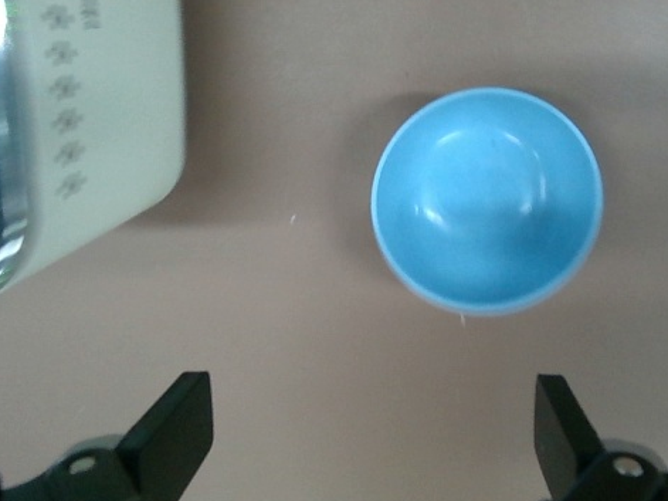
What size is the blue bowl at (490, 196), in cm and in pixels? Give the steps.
Real size ≈ 13.6 cm
Edge pixels: (372, 201), (602, 201)
Apparent size = 602 − 372 = 230 px
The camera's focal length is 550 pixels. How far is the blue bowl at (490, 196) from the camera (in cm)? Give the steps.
Distance from the camera = focal length × real size / apparent size = 550 × 13.6 / 230 = 32.5 cm
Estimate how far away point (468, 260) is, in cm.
35.1
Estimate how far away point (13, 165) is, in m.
0.196
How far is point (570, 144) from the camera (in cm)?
32.5
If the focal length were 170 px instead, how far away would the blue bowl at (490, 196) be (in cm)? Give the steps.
Distance from the camera = focal length × real size / apparent size = 170 × 13.6 / 230 = 10.1 cm
